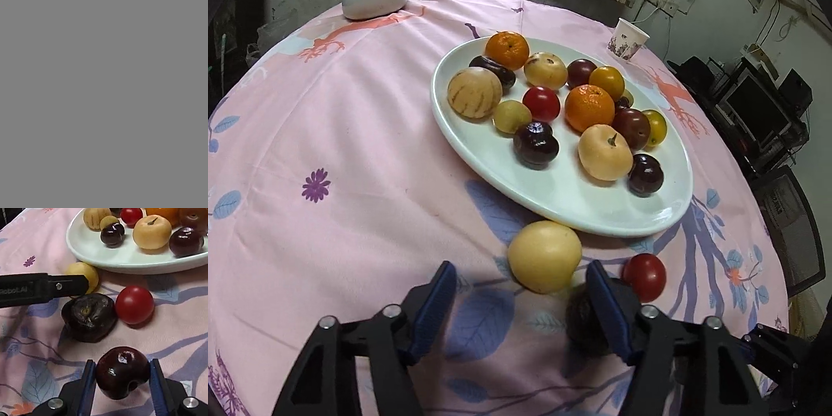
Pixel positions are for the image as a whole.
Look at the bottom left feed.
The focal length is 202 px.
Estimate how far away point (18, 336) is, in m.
0.202
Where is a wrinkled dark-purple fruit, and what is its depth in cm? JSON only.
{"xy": [89, 317], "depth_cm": 16.5}
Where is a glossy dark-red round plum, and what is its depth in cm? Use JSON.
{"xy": [122, 372], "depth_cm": 11.1}
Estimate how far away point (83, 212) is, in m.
0.290
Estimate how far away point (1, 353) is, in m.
0.193
